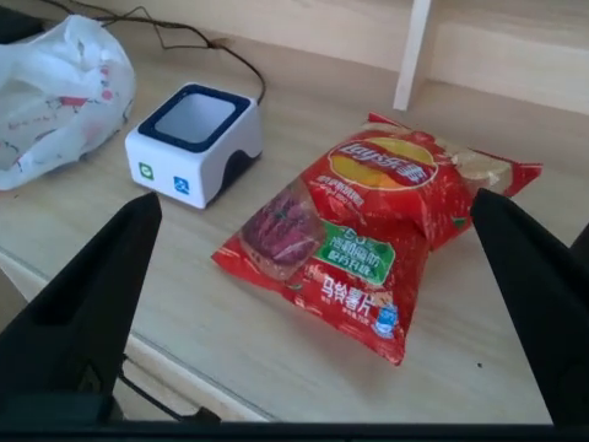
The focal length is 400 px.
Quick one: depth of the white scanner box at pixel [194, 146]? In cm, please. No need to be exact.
36 cm

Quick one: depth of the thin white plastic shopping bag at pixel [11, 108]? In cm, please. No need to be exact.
50 cm

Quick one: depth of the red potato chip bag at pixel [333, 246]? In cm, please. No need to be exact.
28 cm

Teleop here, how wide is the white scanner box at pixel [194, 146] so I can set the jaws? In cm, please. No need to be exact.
13 cm

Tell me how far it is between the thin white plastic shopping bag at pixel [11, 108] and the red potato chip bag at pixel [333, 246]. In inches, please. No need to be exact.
19 in

